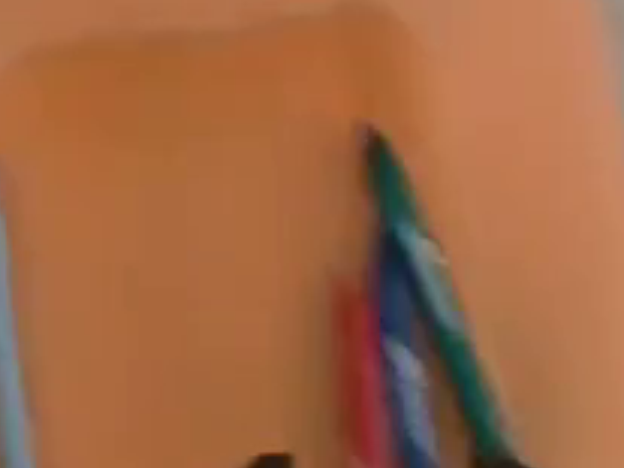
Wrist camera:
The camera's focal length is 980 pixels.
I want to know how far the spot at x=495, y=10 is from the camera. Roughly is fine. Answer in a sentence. The distance from the camera to the spot at x=495, y=10 is 23 cm.
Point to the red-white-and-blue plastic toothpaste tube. No red-white-and-blue plastic toothpaste tube in view, so I can't say.
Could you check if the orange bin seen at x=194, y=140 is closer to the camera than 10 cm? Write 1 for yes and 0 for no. 0
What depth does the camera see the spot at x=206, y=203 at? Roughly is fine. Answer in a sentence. From the lens, the spot at x=206, y=203 is about 22 cm away.
